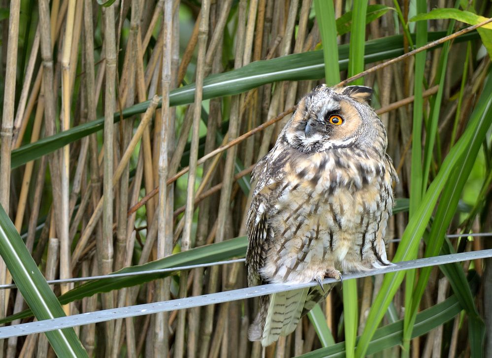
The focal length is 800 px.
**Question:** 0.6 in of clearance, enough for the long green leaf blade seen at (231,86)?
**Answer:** no

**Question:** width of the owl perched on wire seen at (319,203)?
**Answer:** 6.6 in

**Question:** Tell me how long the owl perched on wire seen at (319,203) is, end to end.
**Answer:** 13.0 in

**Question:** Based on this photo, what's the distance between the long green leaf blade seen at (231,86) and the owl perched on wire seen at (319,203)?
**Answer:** 7.6 in

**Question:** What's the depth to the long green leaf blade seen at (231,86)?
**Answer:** 39.8 in

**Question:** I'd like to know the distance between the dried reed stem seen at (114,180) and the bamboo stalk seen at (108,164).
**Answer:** 2.1 in

